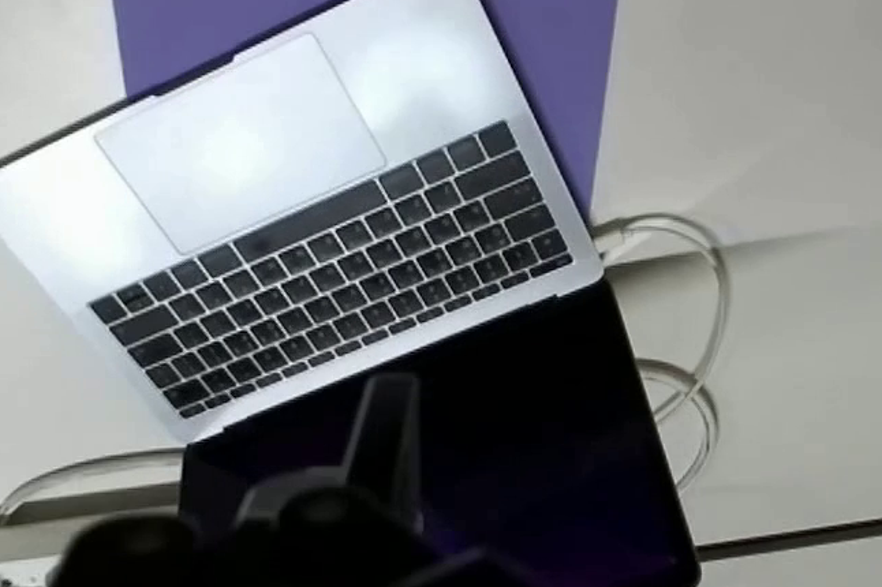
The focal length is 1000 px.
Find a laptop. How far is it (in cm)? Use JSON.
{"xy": [301, 215], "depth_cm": 57.5}
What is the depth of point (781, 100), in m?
0.564
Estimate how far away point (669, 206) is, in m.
0.598
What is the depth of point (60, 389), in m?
0.645
